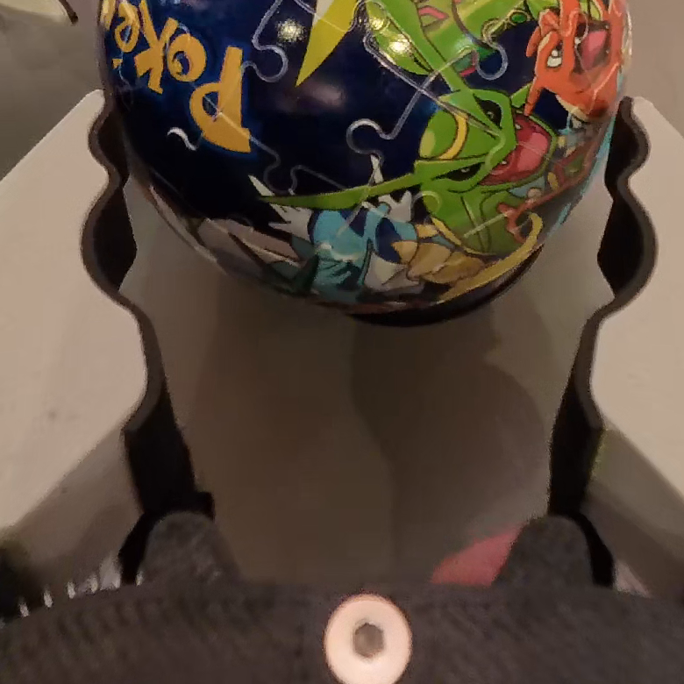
### Nearer to camera: point (208, 237), or point (200, 344)?
point (208, 237)

### In three-dimensional space, how far apart are point (371, 565) and point (208, 237)?
Best guess: 9.7 centimeters.

### Depth-wise, point (546, 291) or point (249, 58): which comes first?
Pretty sure it's point (249, 58).

### What's the distance from my viewpoint to point (371, 565)?
About 19.7 centimeters.

